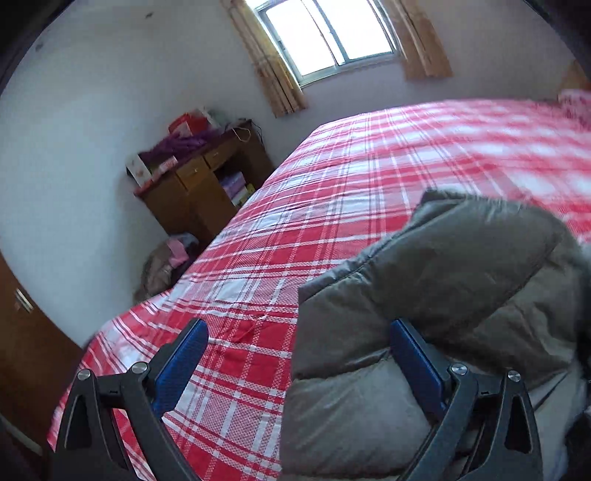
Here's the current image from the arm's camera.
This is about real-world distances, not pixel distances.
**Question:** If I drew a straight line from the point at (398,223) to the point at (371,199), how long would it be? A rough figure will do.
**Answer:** Roughly 8 centimetres in a straight line.

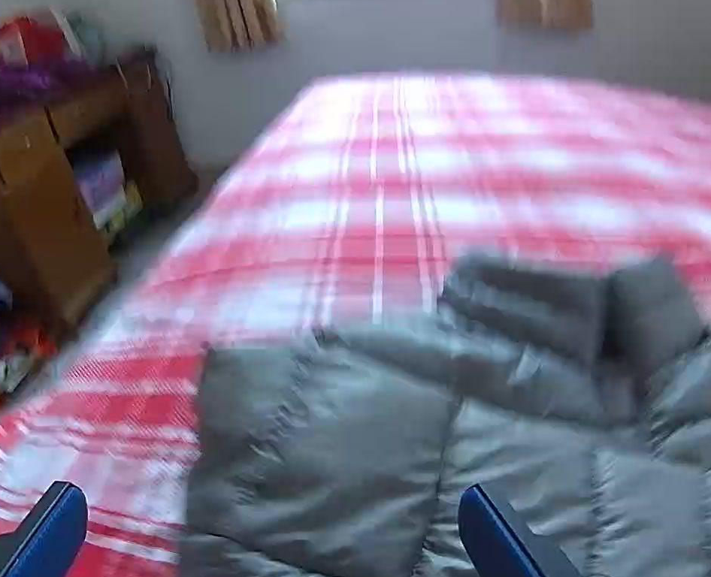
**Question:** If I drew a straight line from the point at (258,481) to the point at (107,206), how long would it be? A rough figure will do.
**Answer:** Roughly 176 centimetres in a straight line.

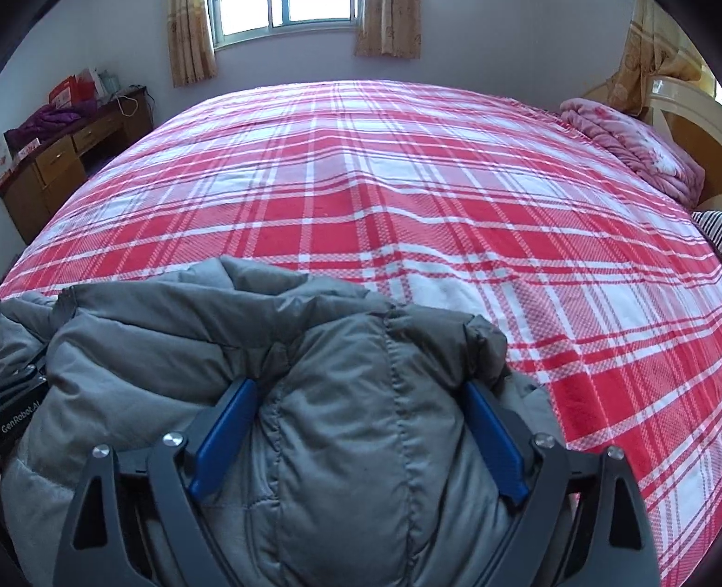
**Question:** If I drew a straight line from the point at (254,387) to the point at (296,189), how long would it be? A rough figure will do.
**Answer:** Roughly 18 centimetres in a straight line.

